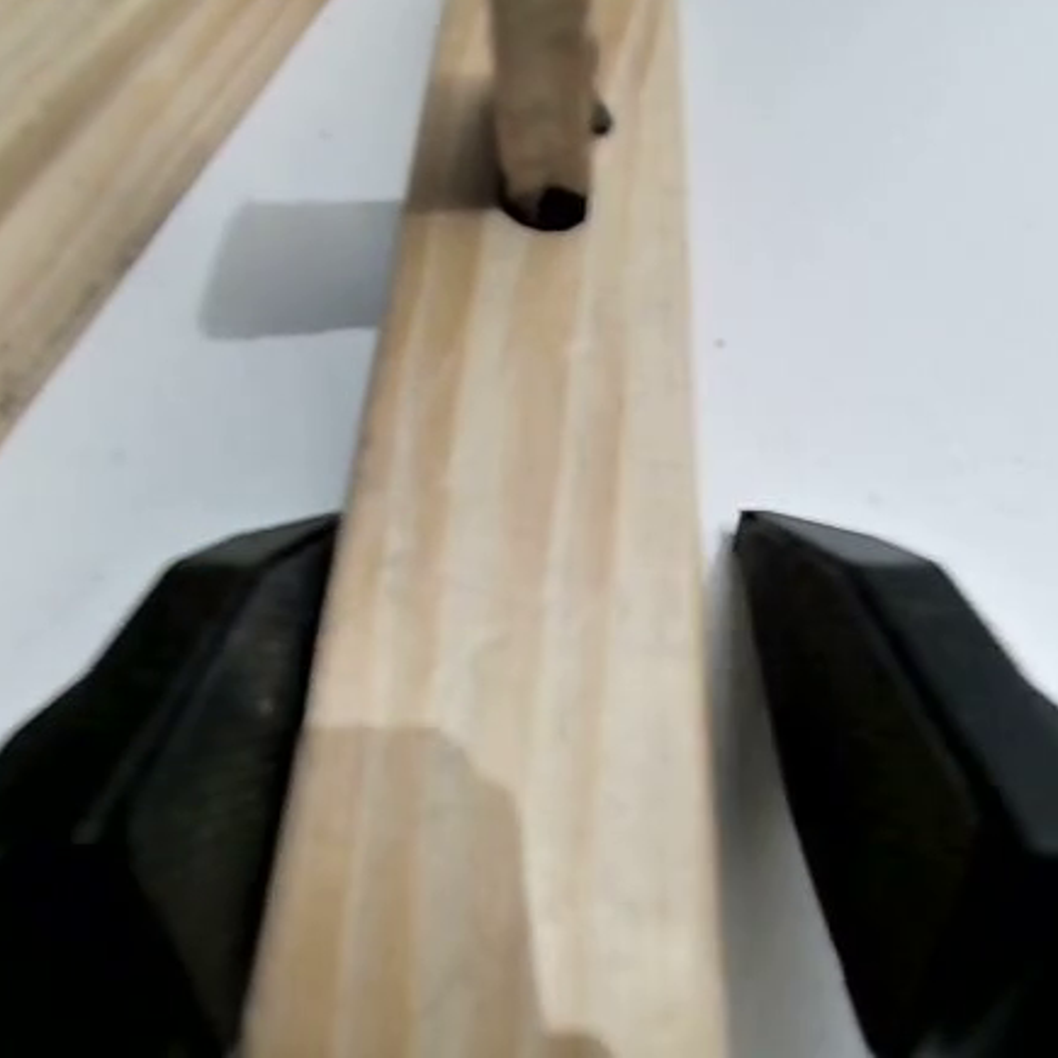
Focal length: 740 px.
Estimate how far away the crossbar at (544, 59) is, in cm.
7.8
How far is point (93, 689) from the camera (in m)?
0.063
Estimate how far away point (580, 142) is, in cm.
8.7
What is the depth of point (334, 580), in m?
0.077
